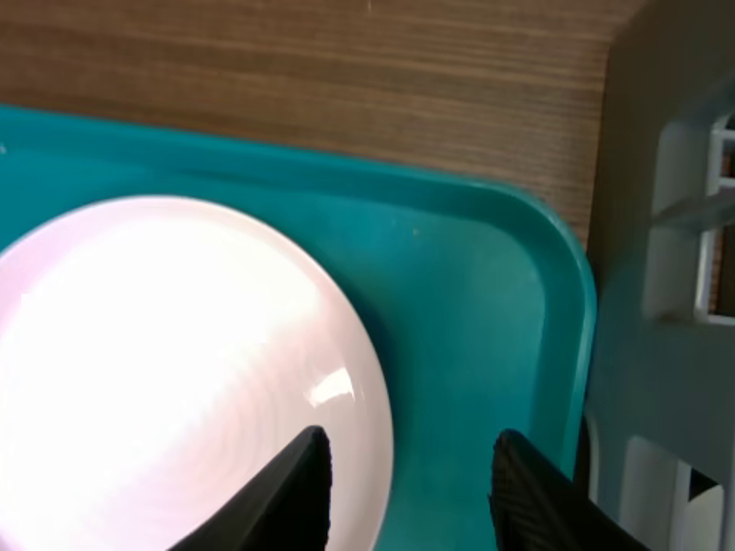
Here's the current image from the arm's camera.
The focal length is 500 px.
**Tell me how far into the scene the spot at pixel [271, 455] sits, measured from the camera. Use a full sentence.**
The spot at pixel [271, 455] appears at a camera distance of 200 mm.

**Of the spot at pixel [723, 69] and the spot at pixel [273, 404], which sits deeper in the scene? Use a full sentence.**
Comparing how far the spot at pixel [723, 69] and the spot at pixel [273, 404] are from the camera, the farther is the spot at pixel [273, 404].

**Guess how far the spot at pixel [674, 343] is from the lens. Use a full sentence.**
The camera sees the spot at pixel [674, 343] at a depth of 126 mm.

